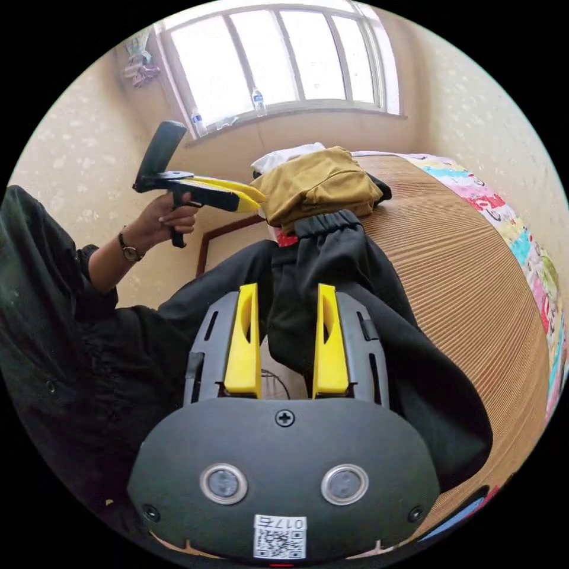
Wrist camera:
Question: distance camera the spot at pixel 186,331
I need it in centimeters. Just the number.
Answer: 30.1

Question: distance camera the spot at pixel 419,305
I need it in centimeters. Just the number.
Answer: 26.4

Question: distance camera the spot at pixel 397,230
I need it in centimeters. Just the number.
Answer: 37.4

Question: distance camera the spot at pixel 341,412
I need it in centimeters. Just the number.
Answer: 4.4

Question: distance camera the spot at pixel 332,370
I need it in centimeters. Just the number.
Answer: 6.4

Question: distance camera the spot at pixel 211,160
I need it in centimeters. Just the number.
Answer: 102.3

